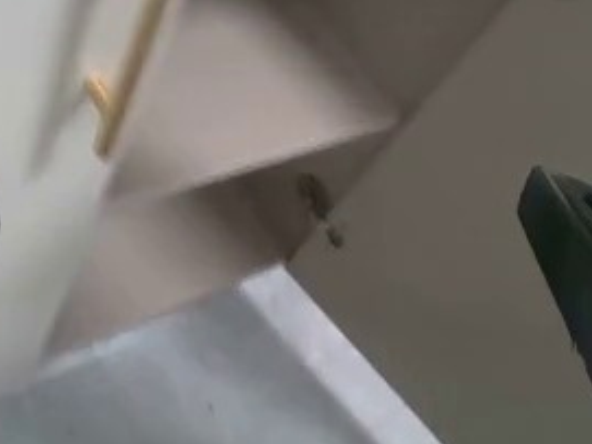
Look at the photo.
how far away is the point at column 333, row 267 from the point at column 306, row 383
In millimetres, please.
206
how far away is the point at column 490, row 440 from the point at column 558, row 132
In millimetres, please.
391
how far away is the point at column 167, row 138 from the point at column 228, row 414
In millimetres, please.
491
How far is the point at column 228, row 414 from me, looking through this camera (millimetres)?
934
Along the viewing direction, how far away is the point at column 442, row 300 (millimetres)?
815
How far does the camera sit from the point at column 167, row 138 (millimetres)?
560
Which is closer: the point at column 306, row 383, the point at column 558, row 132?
point at column 558, row 132
